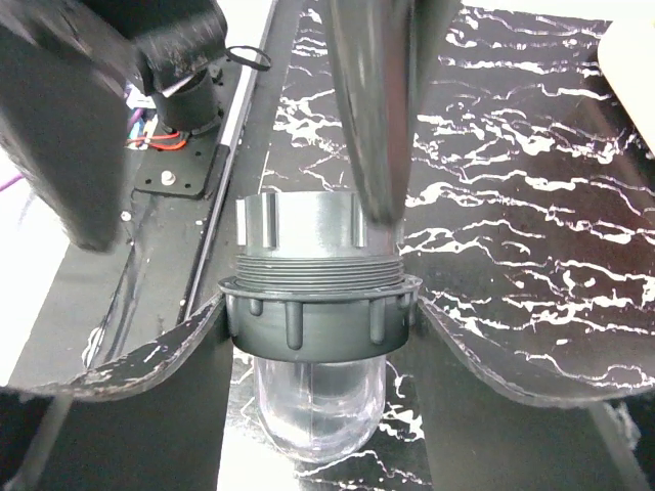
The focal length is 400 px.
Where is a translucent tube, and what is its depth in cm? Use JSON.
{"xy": [319, 409], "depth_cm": 12.7}
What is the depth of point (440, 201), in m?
0.404
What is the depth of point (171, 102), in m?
0.378
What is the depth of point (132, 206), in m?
0.387
